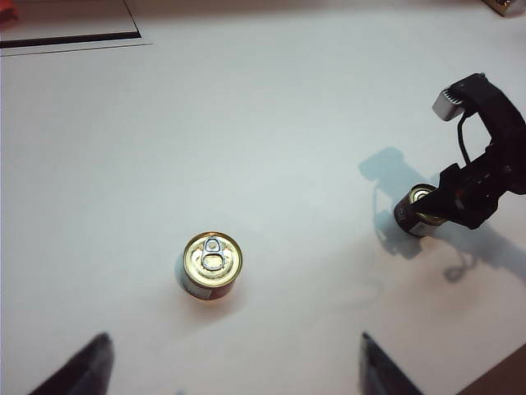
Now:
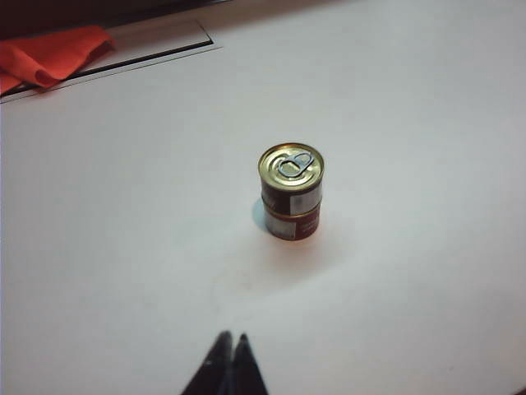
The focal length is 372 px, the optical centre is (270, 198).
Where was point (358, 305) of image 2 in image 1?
[259, 373]
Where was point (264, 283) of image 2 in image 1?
[172, 347]
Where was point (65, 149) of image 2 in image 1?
out of view
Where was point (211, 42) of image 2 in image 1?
[139, 34]
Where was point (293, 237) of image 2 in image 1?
[207, 298]
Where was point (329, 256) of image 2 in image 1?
[239, 319]
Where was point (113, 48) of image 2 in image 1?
[16, 18]
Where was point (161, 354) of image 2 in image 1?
out of view
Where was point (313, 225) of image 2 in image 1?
[228, 288]
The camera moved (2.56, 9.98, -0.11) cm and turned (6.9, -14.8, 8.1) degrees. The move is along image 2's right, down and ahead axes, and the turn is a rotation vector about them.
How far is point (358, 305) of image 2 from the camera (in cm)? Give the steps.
Match in image 1: (259, 373)
Lens distortion: small
With the camera's turn undone = (259, 373) rotated by (-6.9, 14.8, -8.1) degrees = (390, 432)
Disparity in y = 432 - 305 = 127 px
Pixels from centre = 432 - 198 = 234 px
Depth = (focal length * move down - pixels from centre * move ahead) / disparity = (372 * 9.98 - 234 * (-0.11)) / 127 = (3712.56 - (-25.74)) / 127 = 3738.3 / 127 = 29.4 cm
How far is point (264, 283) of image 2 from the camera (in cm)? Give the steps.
Match in image 1: (172, 347)
Lens distortion: small
With the camera's turn undone = (172, 347) rotated by (-6.9, 14.8, -8.1) degrees = (293, 403)
Disparity in y = 403 - 283 = 120 px
Pixels from centre = 403 - 198 = 205 px
Depth = (focal length * move down - pixels from centre * move ahead) / disparity = (372 * 9.98 - 205 * (-0.11)) / 120 = (3712.56 - (-22.55)) / 120 = 3735.11 / 120 = 31.1 cm
